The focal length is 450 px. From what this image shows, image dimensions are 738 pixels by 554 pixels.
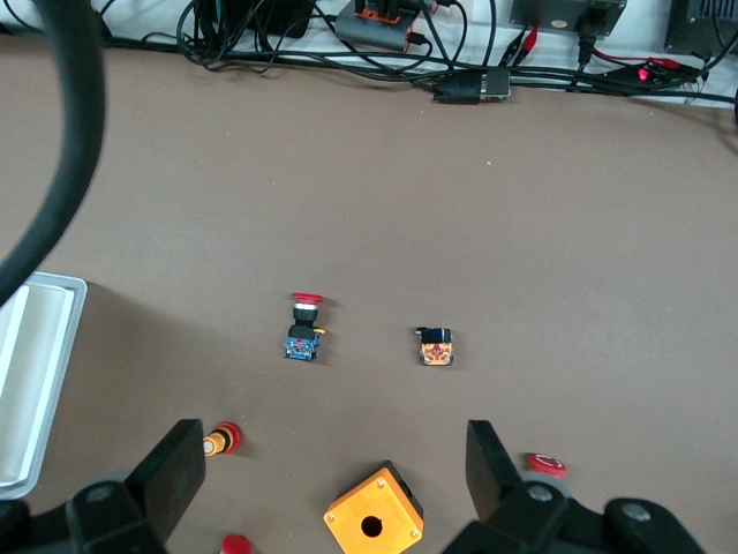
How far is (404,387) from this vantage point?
524 millimetres

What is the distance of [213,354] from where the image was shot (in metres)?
0.56

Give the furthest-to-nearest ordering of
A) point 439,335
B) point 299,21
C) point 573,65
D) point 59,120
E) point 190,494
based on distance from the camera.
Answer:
point 59,120
point 299,21
point 573,65
point 439,335
point 190,494

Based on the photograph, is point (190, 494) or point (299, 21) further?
point (299, 21)

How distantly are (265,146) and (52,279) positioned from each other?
318mm

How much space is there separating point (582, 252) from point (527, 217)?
2.88 inches

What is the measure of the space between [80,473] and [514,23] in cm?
79.1

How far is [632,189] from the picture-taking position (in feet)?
1.66

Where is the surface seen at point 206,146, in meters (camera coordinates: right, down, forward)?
(-0.222, -0.183, 0.597)

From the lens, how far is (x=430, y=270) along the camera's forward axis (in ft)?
1.75

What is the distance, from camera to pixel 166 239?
592 millimetres

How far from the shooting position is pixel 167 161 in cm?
60.4

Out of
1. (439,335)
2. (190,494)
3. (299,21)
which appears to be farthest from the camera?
(299,21)

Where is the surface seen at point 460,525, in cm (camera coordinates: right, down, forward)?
(9.9, 27.3, 49.8)

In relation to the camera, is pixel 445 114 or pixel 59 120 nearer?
pixel 445 114

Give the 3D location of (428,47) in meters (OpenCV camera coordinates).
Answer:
(0.070, -0.291, 0.553)

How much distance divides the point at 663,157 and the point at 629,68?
109mm

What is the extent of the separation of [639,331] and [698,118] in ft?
0.83

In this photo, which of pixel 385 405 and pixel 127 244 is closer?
pixel 385 405

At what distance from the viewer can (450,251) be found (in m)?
0.53

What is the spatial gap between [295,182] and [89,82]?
50.1 cm

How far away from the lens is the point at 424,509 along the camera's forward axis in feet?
1.66

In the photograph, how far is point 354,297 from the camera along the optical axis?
1.786ft
